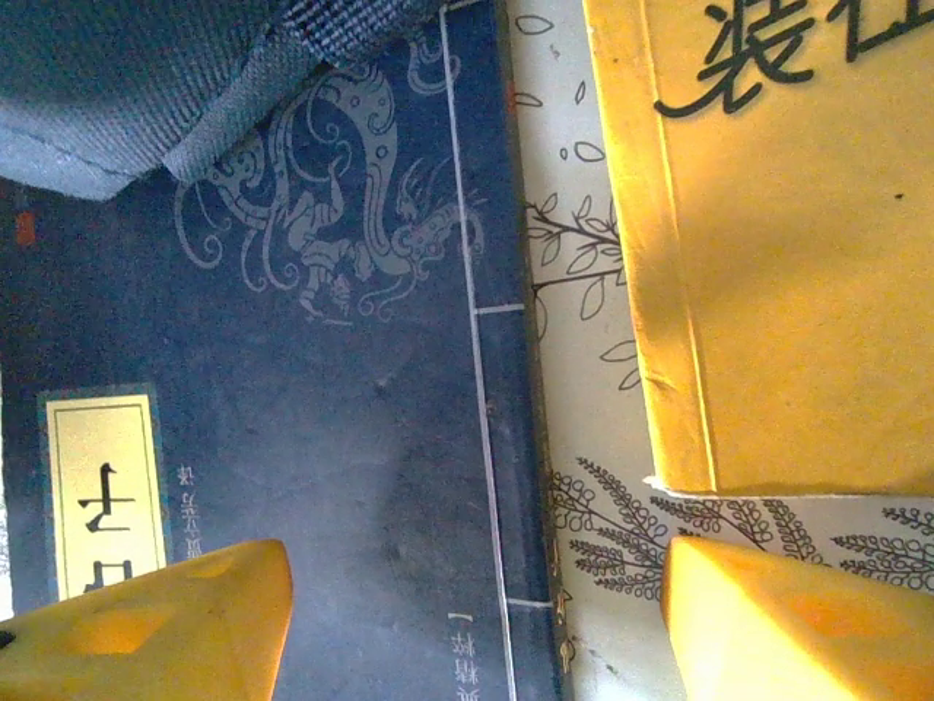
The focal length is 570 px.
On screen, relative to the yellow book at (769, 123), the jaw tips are lower.
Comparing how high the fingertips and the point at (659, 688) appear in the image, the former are higher.
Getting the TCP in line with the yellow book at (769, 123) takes 1 inch right and 3 inches up.
